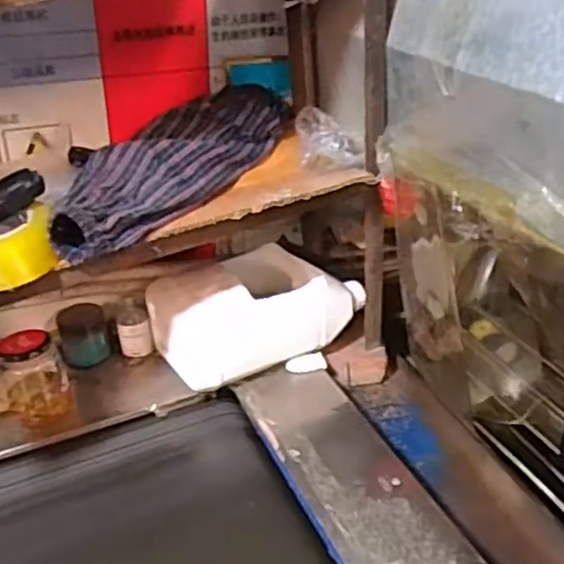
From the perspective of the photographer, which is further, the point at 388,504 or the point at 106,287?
the point at 106,287

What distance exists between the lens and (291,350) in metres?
0.98

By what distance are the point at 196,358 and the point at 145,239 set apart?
222 mm

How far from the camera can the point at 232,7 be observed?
97.0 cm

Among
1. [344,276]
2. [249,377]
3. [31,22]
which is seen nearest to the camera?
[31,22]

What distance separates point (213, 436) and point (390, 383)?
0.981 feet

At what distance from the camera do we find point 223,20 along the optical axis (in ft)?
3.19

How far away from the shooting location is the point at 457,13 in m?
0.70

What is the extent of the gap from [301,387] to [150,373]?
9.41 inches

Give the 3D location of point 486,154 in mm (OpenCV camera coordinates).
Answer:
(203, -126, 704)

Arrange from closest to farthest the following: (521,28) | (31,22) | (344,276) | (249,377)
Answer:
(521,28) → (31,22) → (249,377) → (344,276)

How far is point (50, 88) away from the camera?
0.93 m

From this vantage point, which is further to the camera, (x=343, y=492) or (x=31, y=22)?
(x=31, y=22)

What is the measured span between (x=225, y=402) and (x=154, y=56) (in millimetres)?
490

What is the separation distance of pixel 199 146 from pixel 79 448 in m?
0.43

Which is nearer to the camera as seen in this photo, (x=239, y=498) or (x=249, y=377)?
(x=239, y=498)

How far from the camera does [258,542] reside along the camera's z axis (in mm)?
741

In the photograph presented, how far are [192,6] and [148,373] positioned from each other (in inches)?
20.68

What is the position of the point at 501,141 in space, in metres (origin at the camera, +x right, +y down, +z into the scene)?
(0.210, -0.134, 0.676)

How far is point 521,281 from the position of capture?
2.413 ft

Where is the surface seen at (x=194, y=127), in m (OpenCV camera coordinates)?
(-0.115, -0.202, 0.916)

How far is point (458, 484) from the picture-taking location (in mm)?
883

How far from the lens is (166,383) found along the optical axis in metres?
1.02
